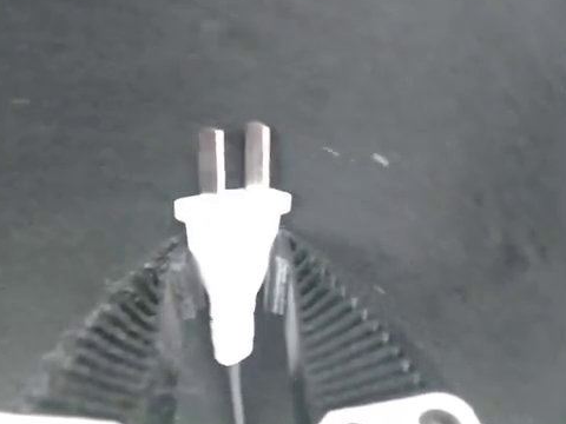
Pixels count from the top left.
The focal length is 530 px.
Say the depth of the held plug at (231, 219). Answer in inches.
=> around 4.6 inches
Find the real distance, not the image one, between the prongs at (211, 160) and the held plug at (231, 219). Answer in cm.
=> around 1.4 centimetres
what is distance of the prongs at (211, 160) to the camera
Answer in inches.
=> around 4.7 inches
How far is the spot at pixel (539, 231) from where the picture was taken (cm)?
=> around 13.4 centimetres
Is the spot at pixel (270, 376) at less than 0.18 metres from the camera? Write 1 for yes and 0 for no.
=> 1
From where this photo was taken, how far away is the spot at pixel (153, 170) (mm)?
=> around 120 millimetres
